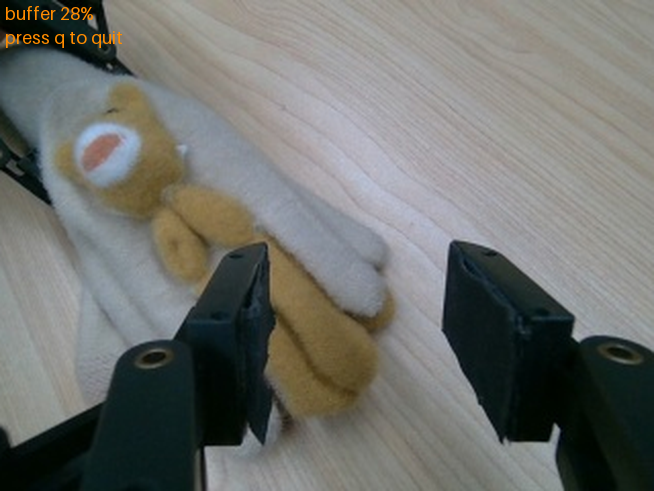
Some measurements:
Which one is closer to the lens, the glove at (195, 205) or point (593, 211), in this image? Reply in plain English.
Of the glove at (195, 205) and point (593, 211), the one in front from the camera's view is the glove at (195, 205).
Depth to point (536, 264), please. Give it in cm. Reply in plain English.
The camera sees point (536, 264) at a depth of 18.2 centimetres.
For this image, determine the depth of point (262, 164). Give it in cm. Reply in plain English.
Measured from the camera, point (262, 164) is 17.3 centimetres away.
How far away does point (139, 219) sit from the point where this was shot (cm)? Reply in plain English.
The camera depth at point (139, 219) is 16.2 centimetres.
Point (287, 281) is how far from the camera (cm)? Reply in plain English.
Point (287, 281) has a depth from the camera of 15.7 centimetres.
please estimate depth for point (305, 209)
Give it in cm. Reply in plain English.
Seen from the camera, point (305, 209) lies at a depth of 17.0 centimetres.
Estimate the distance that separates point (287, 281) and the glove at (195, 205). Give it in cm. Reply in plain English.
The Euclidean distance from point (287, 281) to the glove at (195, 205) measures 4.3 centimetres.
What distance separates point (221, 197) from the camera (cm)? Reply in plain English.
The camera sees point (221, 197) at a depth of 16.2 centimetres.
